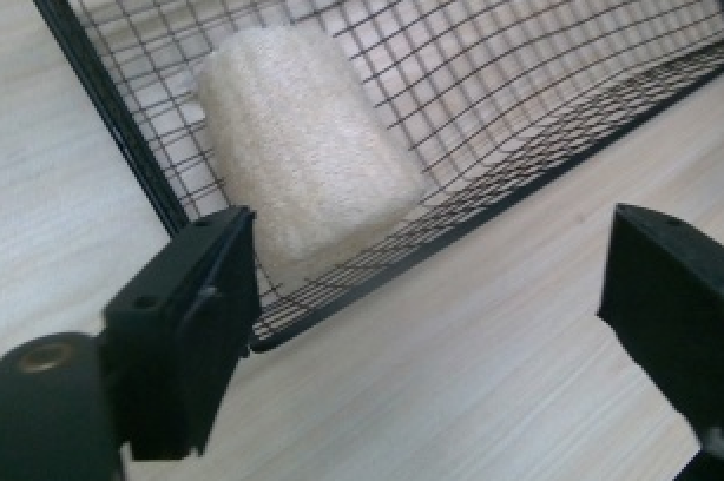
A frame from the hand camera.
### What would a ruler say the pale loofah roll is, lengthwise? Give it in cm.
8.3 centimeters

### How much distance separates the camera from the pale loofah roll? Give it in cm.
16.2 centimeters

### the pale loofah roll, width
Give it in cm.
5.7 centimeters

